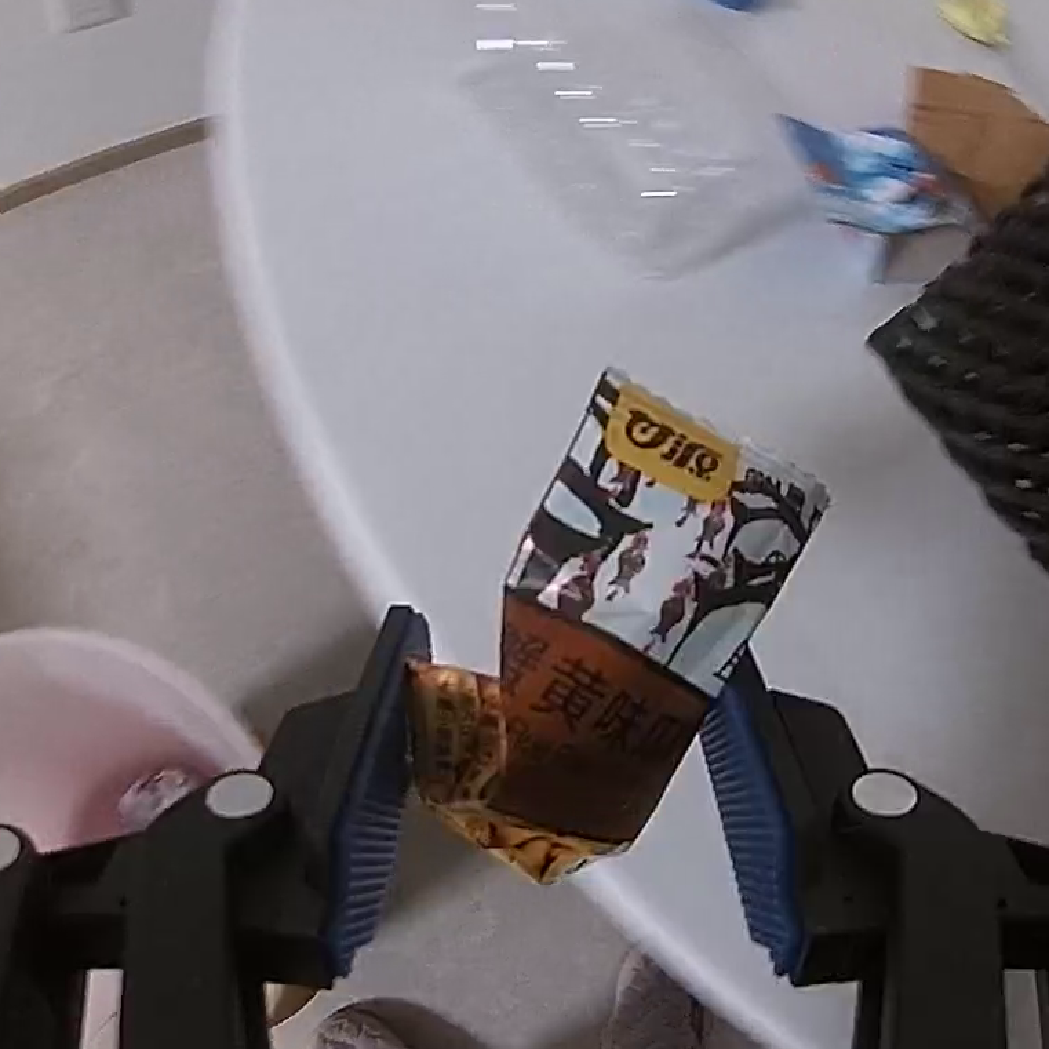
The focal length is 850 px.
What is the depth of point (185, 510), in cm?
96.8
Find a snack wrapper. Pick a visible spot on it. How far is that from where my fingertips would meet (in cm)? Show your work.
Where the fingertips would meet: pixel (557, 659), depth ≈ 13.1 cm
Snack wrapper: pixel (662, 543), depth ≈ 9.7 cm
Forward = object depth − fingertip depth = 9.7 − 13.1 = -3.4 cm
Right of the fingertips ≈ 1.2 cm
Down from the fingertips ≈ -2.3 cm
Total distance = √(forward² + right² + down²) = √((-3.4)² + 1.2² + (-2.3)²) = 4.3 cm
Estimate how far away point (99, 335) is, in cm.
104.6
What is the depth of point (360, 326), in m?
0.250
